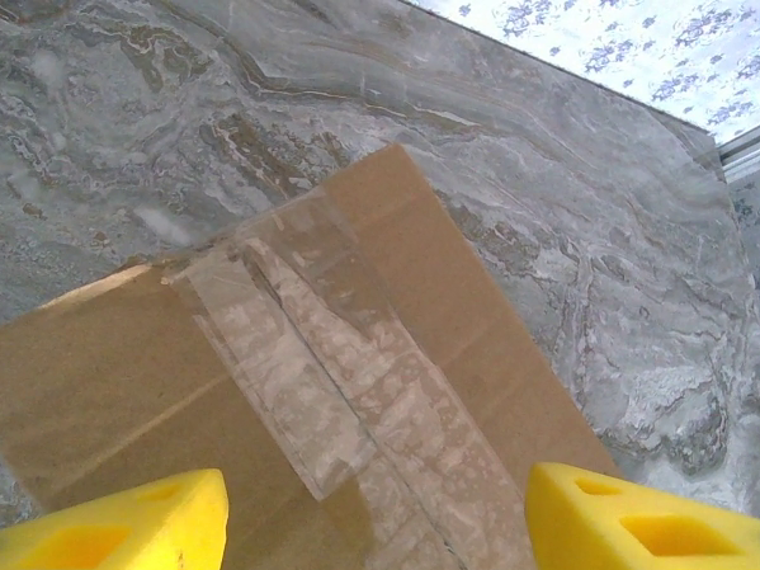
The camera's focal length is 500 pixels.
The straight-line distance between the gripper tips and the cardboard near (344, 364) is 45 mm.
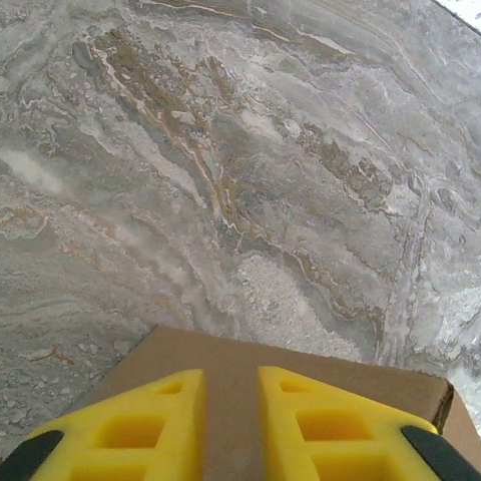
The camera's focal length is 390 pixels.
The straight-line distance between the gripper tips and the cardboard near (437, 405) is 52 mm.
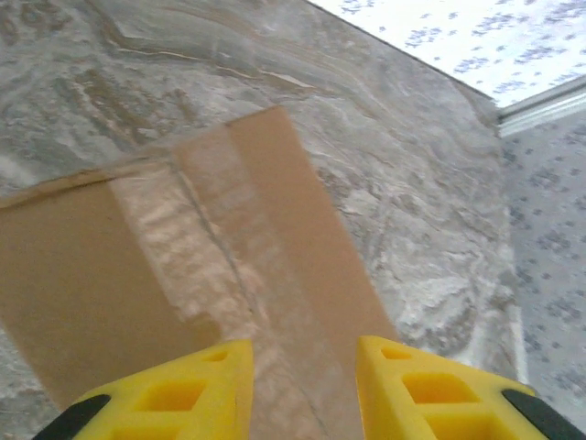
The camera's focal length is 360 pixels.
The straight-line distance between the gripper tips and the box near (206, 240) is 60 mm.
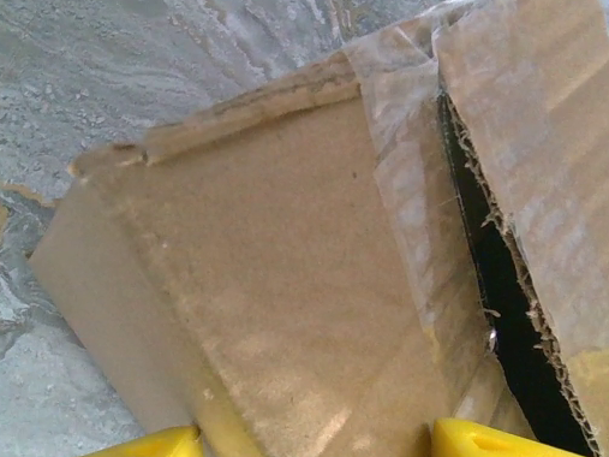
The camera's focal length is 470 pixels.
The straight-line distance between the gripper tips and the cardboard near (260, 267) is 42 mm.
